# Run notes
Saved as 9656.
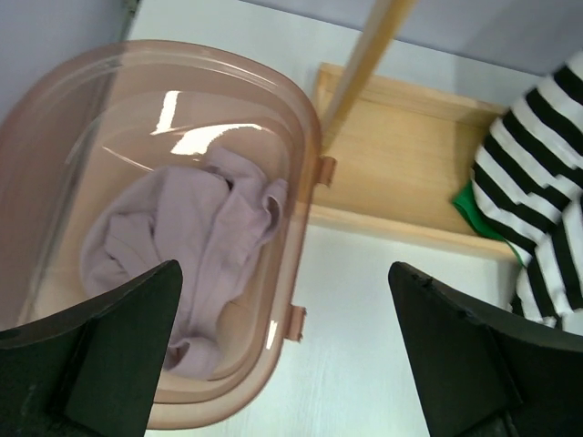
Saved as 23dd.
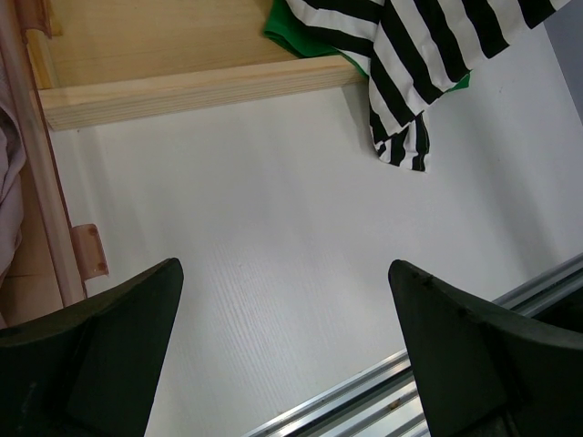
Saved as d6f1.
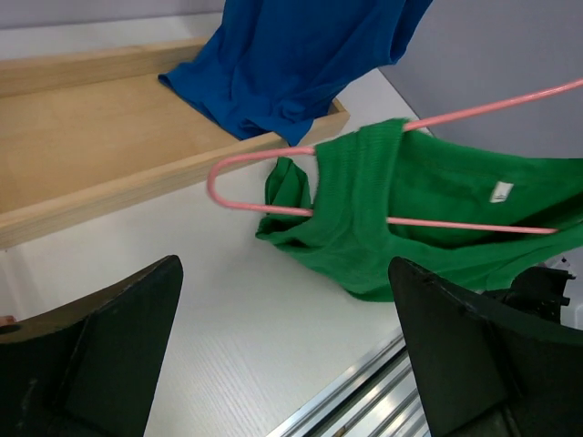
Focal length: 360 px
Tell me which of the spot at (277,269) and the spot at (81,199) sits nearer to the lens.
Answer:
The spot at (81,199)
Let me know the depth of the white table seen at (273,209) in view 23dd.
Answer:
40.4 cm
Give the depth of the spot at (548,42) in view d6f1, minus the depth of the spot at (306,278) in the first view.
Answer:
14.0 cm
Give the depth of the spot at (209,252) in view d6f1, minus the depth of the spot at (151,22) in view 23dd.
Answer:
10.6 cm
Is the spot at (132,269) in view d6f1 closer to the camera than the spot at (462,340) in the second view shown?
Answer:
No
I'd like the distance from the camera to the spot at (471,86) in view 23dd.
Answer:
55.2 cm
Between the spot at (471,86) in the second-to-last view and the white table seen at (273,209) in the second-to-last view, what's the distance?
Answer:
39.1 cm
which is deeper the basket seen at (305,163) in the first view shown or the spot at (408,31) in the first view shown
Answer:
The spot at (408,31) in the first view shown
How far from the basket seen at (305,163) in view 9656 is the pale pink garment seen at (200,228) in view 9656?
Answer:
15.1 cm
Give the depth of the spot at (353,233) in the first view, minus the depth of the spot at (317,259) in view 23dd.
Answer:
11.3 cm
